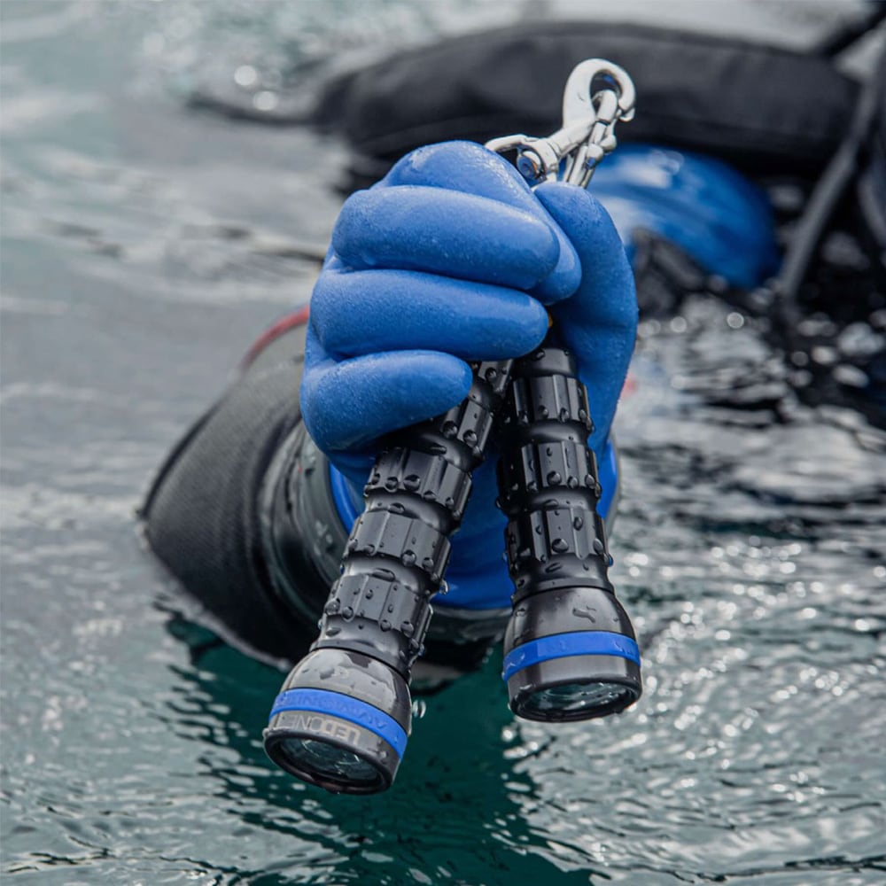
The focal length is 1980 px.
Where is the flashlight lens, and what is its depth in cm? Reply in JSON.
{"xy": [576, 701], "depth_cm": 60.5}
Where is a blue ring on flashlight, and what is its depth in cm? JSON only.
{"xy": [569, 648], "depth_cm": 59.3}
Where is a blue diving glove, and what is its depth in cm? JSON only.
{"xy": [454, 312], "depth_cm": 62.7}
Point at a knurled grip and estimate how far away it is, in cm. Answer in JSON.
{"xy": [410, 528], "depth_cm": 61.5}
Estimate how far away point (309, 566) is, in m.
0.76
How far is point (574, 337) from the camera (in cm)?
70.1
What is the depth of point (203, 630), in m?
0.86
